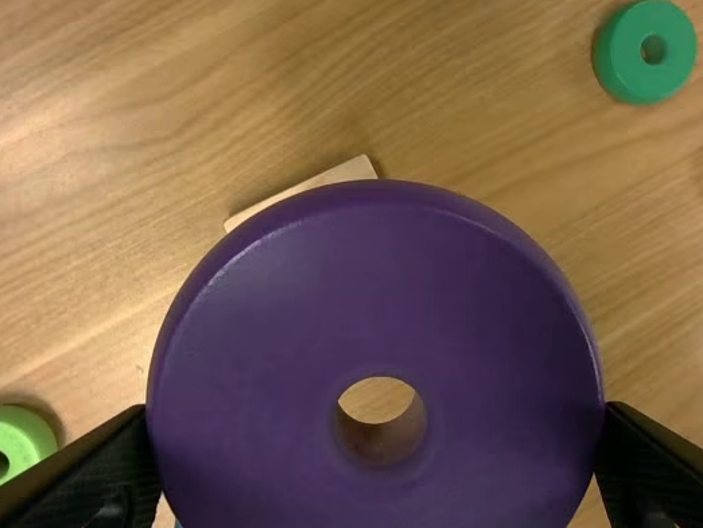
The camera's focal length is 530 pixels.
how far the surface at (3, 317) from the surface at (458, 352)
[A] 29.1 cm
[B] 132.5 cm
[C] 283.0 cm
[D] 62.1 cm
[A]
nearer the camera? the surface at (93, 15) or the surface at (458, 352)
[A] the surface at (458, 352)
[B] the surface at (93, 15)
[A]
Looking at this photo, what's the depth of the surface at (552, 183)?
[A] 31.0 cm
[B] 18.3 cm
[A]
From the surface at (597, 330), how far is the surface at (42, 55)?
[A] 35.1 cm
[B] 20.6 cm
[A]
